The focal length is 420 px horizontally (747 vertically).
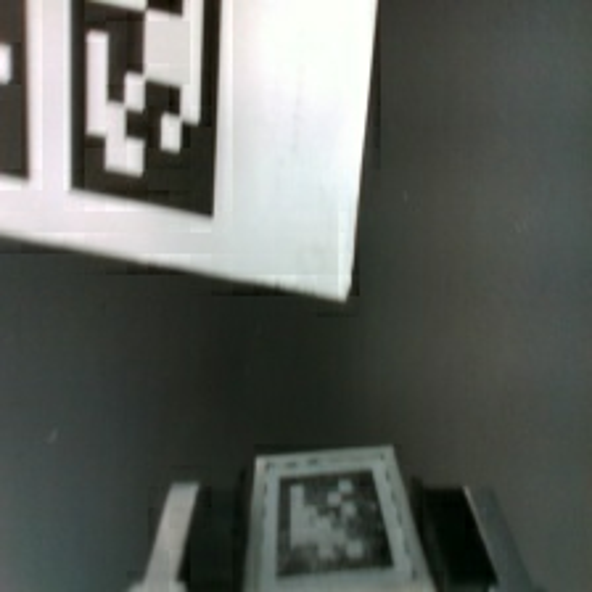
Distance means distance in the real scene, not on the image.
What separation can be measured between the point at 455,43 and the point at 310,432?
0.306ft

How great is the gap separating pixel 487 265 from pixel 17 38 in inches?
6.57

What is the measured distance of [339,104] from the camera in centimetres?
14.4

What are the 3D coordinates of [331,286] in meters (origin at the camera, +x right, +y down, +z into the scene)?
(0.011, -0.001, 0.151)

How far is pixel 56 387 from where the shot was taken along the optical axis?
0.496 ft

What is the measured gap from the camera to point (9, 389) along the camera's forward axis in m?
0.15

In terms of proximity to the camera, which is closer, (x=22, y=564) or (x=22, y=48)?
(x=22, y=48)

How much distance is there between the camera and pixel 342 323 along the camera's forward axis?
0.15 metres

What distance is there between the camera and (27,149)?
0.14 metres

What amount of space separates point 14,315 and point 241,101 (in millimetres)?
91

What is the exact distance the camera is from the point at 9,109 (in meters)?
0.14

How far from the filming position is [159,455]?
0.16 metres

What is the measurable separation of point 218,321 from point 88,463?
2.25 inches

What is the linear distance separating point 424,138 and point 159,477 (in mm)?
119

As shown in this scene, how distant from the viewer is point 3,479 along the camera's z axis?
15.4 centimetres

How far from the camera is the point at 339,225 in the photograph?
14.9 cm

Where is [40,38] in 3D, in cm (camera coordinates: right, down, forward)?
(-8.5, -4.6, 13.6)

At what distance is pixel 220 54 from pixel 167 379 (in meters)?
0.07

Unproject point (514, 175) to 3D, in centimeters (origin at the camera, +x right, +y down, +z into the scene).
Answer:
(7.6, -2.3, 15.0)
